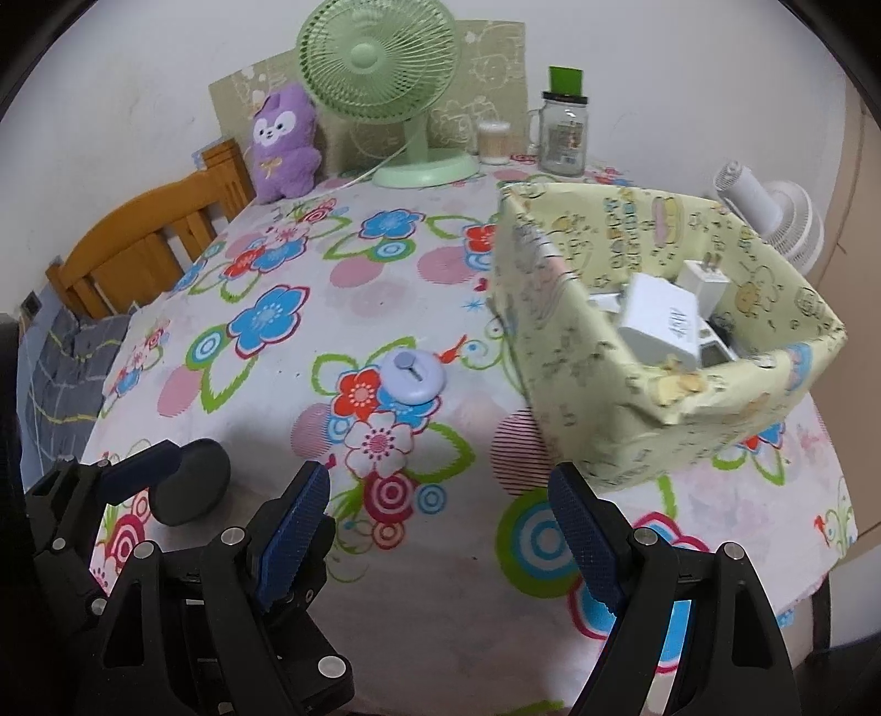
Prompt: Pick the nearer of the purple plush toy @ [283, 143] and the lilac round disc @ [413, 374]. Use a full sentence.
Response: Comparing how far the purple plush toy @ [283, 143] and the lilac round disc @ [413, 374] are from the camera, the nearer is the lilac round disc.

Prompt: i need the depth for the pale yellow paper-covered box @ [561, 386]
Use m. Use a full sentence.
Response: The depth of the pale yellow paper-covered box @ [561, 386] is 0.126 metres.

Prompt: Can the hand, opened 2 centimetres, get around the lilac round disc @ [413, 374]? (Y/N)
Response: N

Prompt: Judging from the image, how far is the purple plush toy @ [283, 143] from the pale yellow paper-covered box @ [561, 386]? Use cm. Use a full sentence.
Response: Measured in 3D, the distance from the purple plush toy @ [283, 143] to the pale yellow paper-covered box @ [561, 386] is 57.2 centimetres.

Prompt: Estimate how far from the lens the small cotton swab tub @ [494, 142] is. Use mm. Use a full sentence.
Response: In camera coordinates, the small cotton swab tub @ [494, 142] has a depth of 458 millimetres.

